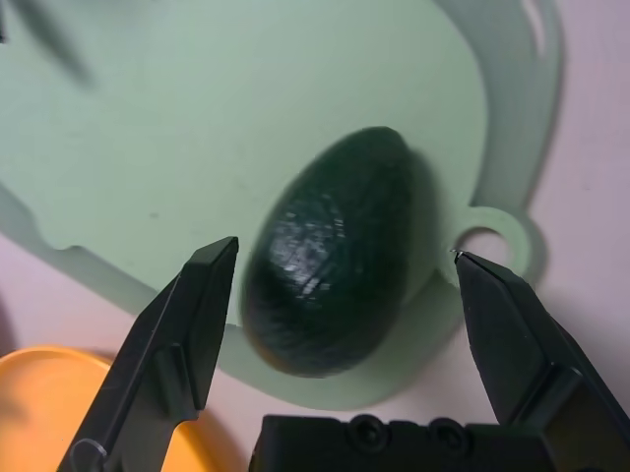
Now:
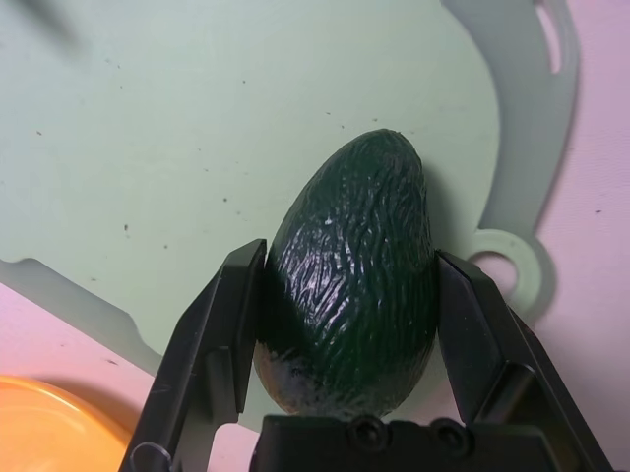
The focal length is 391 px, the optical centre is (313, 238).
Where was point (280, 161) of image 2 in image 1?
[288, 152]
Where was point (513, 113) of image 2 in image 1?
[499, 96]
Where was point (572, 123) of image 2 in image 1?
[557, 102]
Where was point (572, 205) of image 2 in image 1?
[559, 180]
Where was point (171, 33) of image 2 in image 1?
[189, 40]
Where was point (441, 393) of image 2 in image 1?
[441, 361]
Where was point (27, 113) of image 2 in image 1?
[70, 119]
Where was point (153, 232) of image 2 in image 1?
[180, 220]
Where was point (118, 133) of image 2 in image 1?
[147, 132]
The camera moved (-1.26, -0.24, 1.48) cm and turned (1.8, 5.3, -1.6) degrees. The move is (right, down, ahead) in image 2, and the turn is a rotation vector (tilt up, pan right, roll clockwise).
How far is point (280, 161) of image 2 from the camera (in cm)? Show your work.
Same point in image 1: (288, 152)
Lens distortion: small
Corrected for the turn = (288, 152) rotated by (-1.8, -5.3, 1.6) degrees = (254, 163)
Shift in x = 254 − 280 = -26 px
Pixels from centre = 254 − 313 = -59 px
Depth = (focal length × move right − pixels from centre × move ahead) ÷ shift = (391 × (-1.26) − (-59) × 1.48) ÷ (-26) = (-492.66 − (-87.32)) ÷ (-26) = -405.34 ÷ (-26) = 15.6 cm
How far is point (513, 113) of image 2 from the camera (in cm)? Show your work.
Same point in image 1: (499, 96)
Lens distortion: small
Corrected for the turn = (499, 96) rotated by (-1.8, -5.3, 1.6) degrees = (458, 119)
Shift in x = 458 − 513 = -55 px
Pixels from centre = 458 − 313 = 145 px
Depth = (focal length × move right − pixels from centre × move ahead) ÷ shift = (391 × (-1.26) − 145 × 1.48) ÷ (-55) = (-492.66 − 214.6) ÷ (-55) = -707.26 ÷ (-55) = 12.9 cm
